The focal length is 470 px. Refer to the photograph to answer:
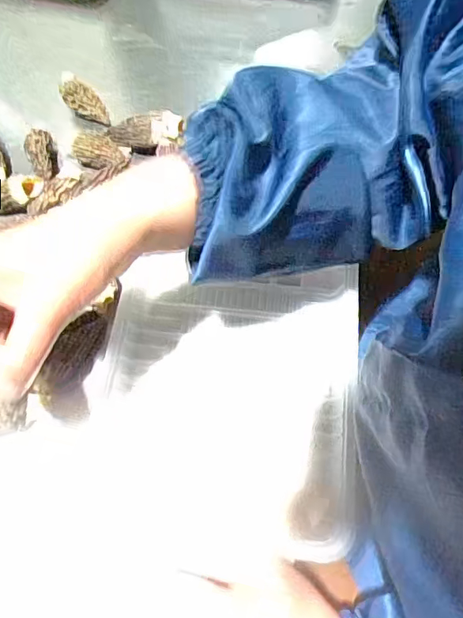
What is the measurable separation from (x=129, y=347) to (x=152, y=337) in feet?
0.07

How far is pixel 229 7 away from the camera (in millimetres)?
632

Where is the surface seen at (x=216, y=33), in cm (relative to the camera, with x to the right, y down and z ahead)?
(-2.1, -39.2, 66.3)

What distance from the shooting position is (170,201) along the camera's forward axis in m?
0.27

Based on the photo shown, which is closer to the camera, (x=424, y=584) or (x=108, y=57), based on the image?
(x=424, y=584)

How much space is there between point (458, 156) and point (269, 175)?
0.366 ft

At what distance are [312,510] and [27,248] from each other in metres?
0.27

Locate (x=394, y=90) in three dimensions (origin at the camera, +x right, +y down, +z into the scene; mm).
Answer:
(95, -127, 271)

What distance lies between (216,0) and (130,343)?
507 mm

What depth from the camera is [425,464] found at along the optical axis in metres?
0.20

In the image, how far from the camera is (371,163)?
10.90 inches

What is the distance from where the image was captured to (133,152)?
52.0cm

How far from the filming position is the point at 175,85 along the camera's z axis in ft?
1.88

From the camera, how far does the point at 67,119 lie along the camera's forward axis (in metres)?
0.55

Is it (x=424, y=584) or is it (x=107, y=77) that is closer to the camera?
(x=424, y=584)

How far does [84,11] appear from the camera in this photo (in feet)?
2.08

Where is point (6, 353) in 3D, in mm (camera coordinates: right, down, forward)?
(-129, 26, 268)

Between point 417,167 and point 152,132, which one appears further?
point 152,132

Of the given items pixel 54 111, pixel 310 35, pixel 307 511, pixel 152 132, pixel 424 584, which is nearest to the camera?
pixel 424 584

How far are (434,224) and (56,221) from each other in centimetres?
24.1

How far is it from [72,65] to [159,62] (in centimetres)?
10.7

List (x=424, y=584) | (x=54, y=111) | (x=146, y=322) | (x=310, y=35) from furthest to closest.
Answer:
(x=310, y=35) > (x=54, y=111) > (x=146, y=322) > (x=424, y=584)

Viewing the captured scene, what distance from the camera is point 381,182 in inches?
11.34
